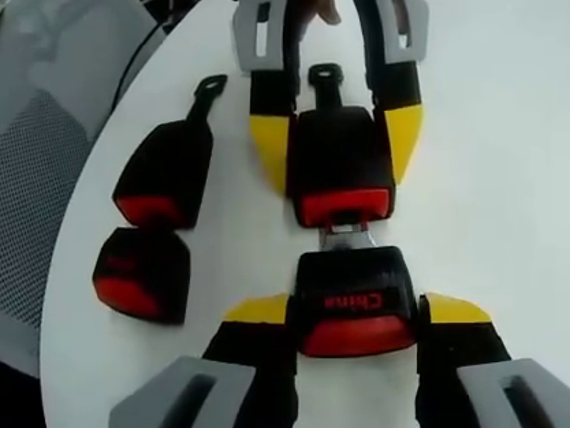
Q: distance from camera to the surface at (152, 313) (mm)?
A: Looks like 128 millimetres.
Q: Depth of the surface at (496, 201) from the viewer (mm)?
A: That's 149 millimetres.
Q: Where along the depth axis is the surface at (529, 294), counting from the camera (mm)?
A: It's 115 millimetres away.
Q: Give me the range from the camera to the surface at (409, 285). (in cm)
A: The surface at (409, 285) sits about 11.5 centimetres away.
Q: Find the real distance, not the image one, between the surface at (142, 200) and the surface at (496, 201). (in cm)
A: About 21.3 centimetres apart.
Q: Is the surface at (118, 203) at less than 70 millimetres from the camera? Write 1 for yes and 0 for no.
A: 0
